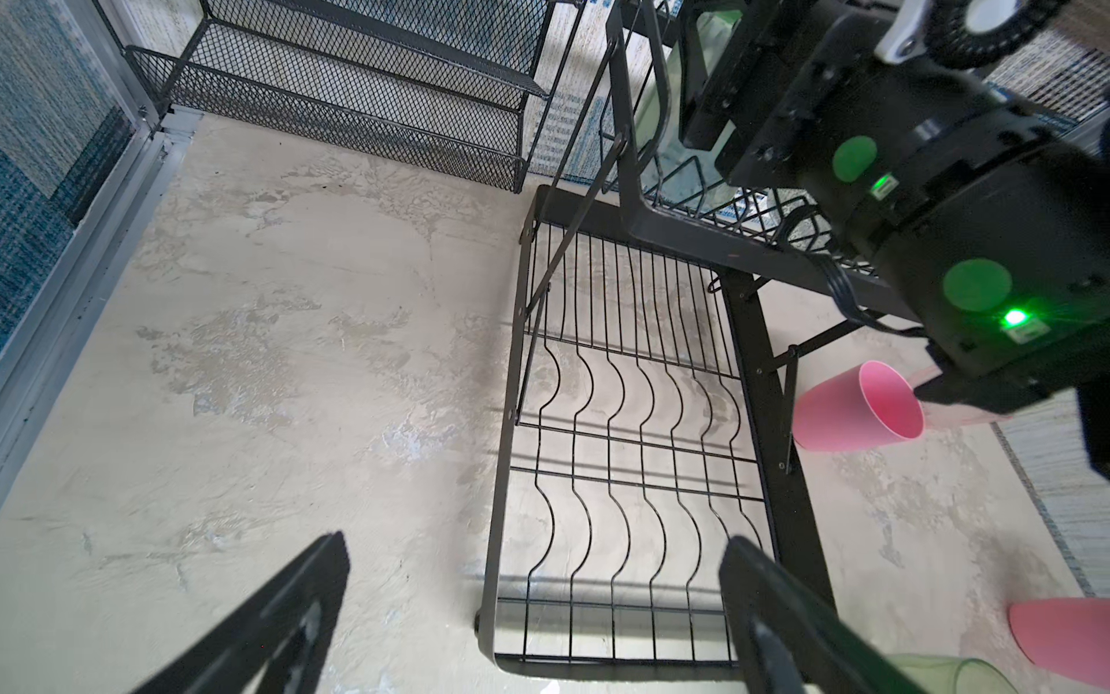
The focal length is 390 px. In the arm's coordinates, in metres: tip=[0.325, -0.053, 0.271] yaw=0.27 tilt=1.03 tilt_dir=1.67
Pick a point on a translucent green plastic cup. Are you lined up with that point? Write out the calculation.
Translucent green plastic cup: at (942, 673)
Going straight down, the gripper lands at: (438, 578)
Offset right in the picture ~ 0.391 m
Offset up in the picture ~ -0.061 m
Picture right, in the arm's axes = (cos(yaw), sin(yaw)) = (cos(0.27), sin(0.27)) = (0.964, 0.267)
Picture up, in the arm's axes = (-sin(yaw), cos(yaw)) = (-0.267, 0.964)
Move = offset right * picture right + offset up * picture up = 0.391 * (0.964, 0.267) + (-0.061) * (-0.267, 0.964) = (0.393, 0.046) m
Target = tip + move = (0.325, -0.053) + (0.393, 0.046) = (0.718, -0.007) m
Length of the move = sqrt(0.393**2 + 0.046**2) = 0.396 m
Lined up (within 0.02 m)? 0.396 >= 0.02, so no
